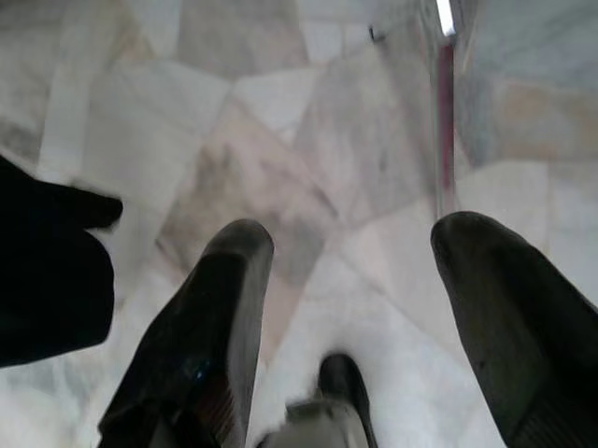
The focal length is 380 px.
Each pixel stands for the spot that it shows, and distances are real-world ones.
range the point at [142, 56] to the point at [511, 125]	748 millimetres.
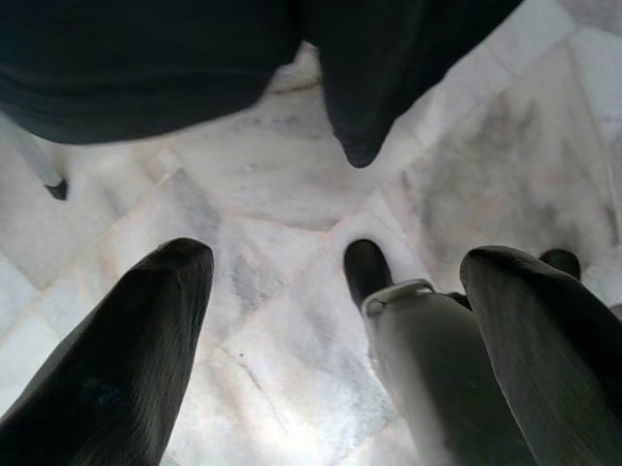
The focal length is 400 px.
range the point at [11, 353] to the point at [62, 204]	275 millimetres.
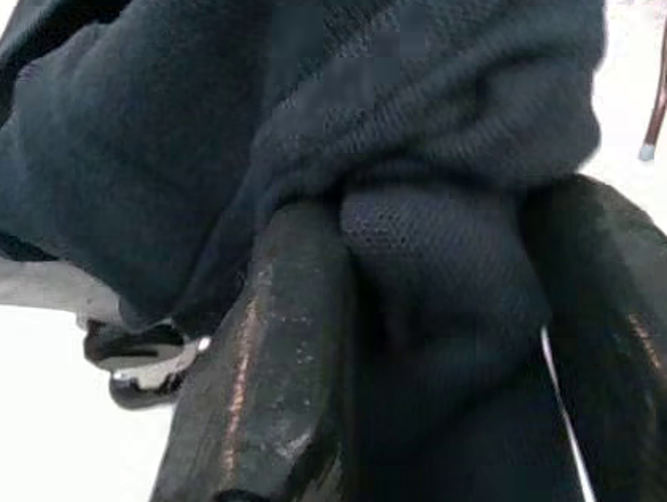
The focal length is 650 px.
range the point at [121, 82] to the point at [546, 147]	62 millimetres.
